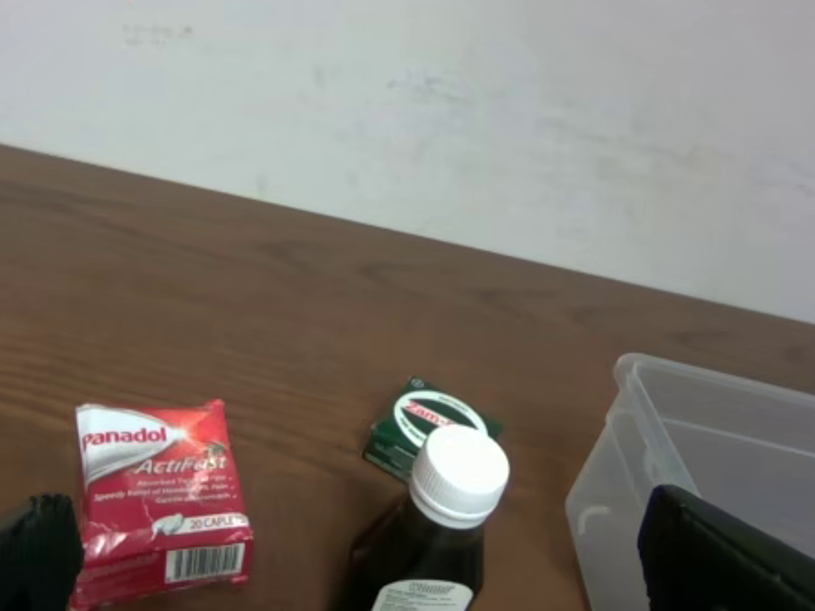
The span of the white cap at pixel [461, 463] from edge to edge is 29 millimeters.
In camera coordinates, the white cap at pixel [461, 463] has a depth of 195 millimeters.
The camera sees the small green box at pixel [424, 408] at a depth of 348 millimeters.
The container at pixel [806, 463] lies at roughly 322 millimeters from the camera.
